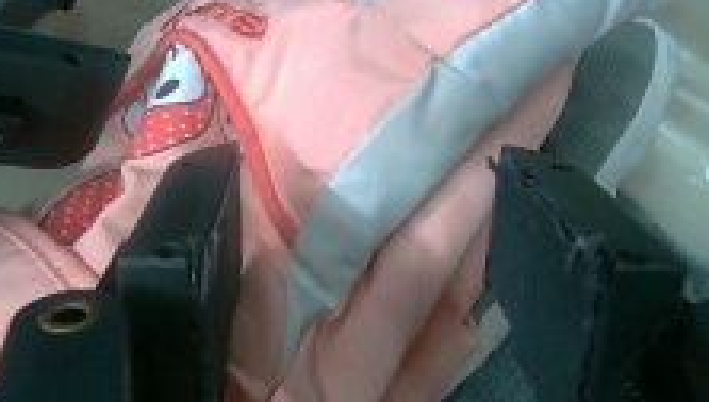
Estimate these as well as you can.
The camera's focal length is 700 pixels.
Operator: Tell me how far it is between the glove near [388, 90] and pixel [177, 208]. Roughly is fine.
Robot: Approximately 3 cm
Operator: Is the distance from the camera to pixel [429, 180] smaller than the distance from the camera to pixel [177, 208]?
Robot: No
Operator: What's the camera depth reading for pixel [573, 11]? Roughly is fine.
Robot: Approximately 11 cm
